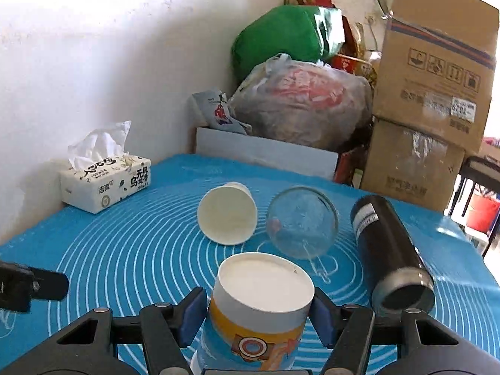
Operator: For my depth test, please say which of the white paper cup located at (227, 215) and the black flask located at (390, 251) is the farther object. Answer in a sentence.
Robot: Between the white paper cup located at (227, 215) and the black flask located at (390, 251), the greater distance from the camera belongs to the white paper cup.
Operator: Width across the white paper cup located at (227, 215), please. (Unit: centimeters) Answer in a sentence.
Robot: The white paper cup located at (227, 215) is approximately 7.0 cm in width.
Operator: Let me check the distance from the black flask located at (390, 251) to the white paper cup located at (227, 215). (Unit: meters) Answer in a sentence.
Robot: The actual distance between the black flask located at (390, 251) and the white paper cup located at (227, 215) is close to 0.178 m.
